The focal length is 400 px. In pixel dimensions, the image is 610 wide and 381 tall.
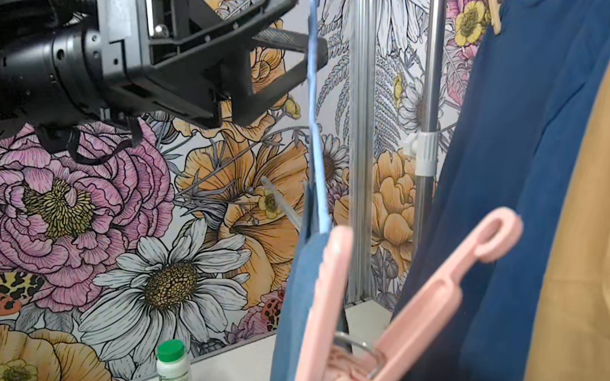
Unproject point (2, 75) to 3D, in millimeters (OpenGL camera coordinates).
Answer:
(-182, 63, -264)

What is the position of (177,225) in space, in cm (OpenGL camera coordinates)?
(-23.5, -6.5, -75.9)

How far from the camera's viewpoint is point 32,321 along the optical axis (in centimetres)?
66.9

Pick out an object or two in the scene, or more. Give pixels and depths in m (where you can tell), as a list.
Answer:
- small green-capped bottle (173, 377): 0.604 m
- pink clothespin (411, 334)

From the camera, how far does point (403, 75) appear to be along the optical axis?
804 mm

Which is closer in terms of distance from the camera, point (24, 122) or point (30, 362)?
point (24, 122)

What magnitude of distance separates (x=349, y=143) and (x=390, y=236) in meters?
0.212

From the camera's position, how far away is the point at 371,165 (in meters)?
0.909

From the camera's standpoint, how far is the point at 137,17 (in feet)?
0.708

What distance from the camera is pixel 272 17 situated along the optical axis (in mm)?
216

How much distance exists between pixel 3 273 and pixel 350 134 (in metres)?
0.670

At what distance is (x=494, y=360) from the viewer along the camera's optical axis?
21.6cm

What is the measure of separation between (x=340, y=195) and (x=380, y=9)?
358mm

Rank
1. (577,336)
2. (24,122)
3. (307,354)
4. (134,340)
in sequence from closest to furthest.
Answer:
1. (307,354)
2. (577,336)
3. (24,122)
4. (134,340)

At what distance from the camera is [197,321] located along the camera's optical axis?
0.807 m

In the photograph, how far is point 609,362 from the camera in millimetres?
134

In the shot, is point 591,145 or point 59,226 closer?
point 591,145

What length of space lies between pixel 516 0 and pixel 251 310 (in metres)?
0.697
